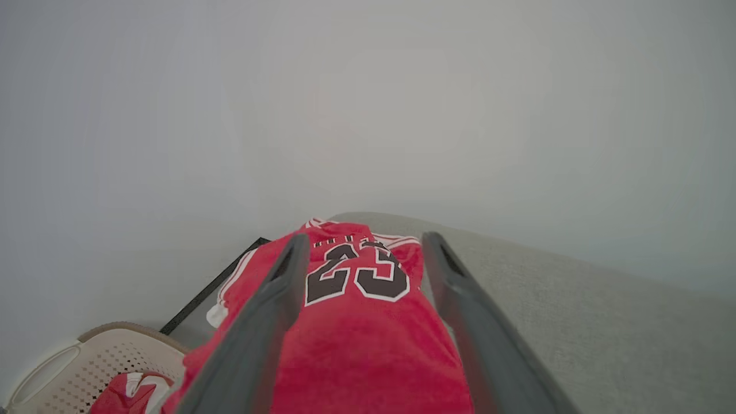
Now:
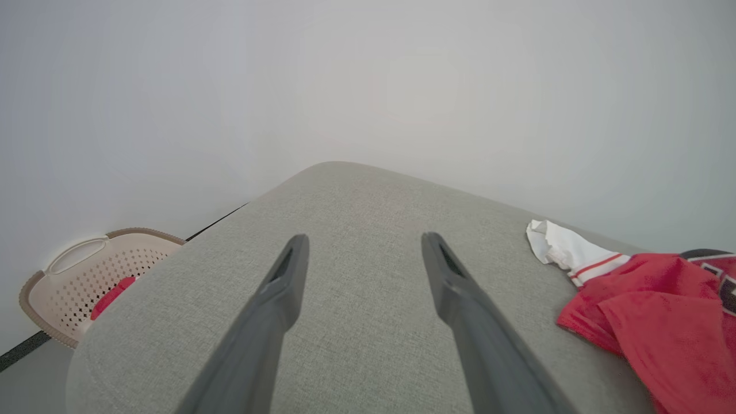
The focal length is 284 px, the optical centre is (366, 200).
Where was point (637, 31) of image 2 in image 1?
out of view
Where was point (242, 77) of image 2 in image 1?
[228, 108]
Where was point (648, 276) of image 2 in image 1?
out of view
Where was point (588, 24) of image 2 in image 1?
out of view
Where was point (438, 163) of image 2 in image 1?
[504, 211]
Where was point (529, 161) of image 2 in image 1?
[656, 210]
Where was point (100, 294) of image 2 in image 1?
[87, 402]
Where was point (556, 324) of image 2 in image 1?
out of view
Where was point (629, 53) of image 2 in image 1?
out of view
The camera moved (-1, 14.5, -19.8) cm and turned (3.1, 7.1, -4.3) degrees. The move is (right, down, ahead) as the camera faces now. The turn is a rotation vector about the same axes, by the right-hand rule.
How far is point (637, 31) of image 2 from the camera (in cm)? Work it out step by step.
Match in image 1: out of view, so can't triangulate
Depth by eye ≈ 46.0 cm
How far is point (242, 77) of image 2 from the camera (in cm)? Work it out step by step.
Match in image 1: (228, 108)
Lens distortion: small
With the camera's turn undone = (228, 108) rotated by (-3.1, -7.1, 4.3) degrees = (192, 107)
Shift in x = 192 - 242 = -50 px
Pixels from centre = 192 - 366 = -174 px
Depth = (focal length · move right - pixels from centre · move ahead) / shift = (284 · (-1) - (-174) · (-19.8)) / (-50) = (-284 - 3445.2) / (-50) = -3729.2 / (-50) = 74.6 cm
